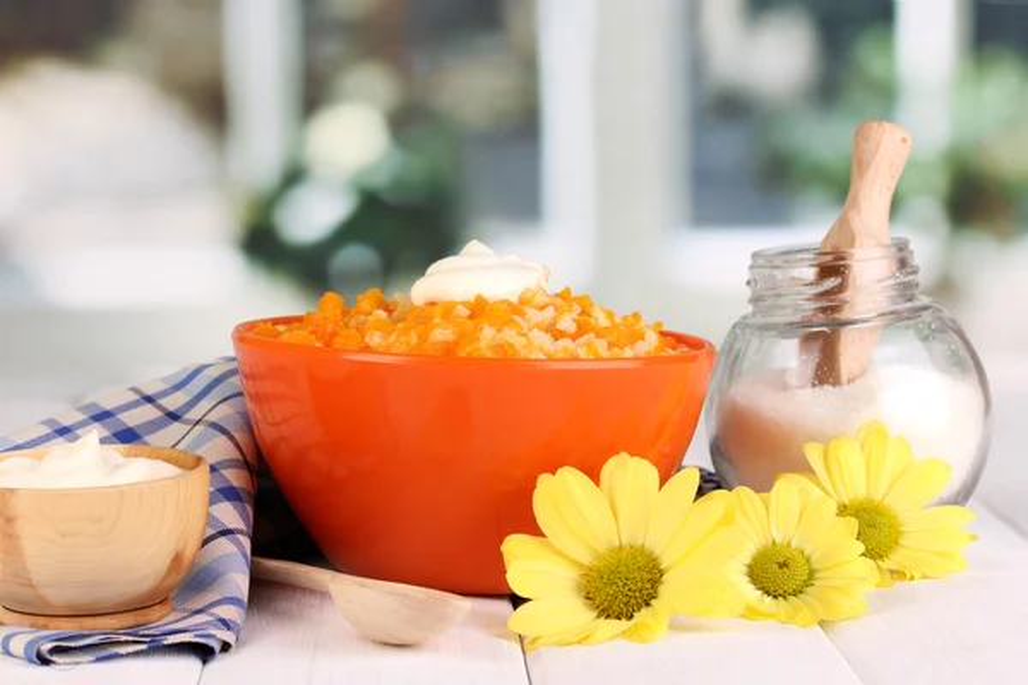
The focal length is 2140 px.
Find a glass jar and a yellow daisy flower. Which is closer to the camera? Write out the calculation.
Glass jar: pixel (888, 379), depth ≈ 73.0 cm
Yellow daisy flower: pixel (619, 555), depth ≈ 64.2 cm
Comparison: 64.2 < 73.0
Answer: yellow daisy flower
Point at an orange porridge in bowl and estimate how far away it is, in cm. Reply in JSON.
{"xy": [477, 315], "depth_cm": 67.6}
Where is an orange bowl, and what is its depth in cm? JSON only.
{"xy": [449, 444], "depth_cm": 65.9}
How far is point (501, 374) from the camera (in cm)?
65.1
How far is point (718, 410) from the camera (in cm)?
75.8
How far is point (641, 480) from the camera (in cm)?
64.2
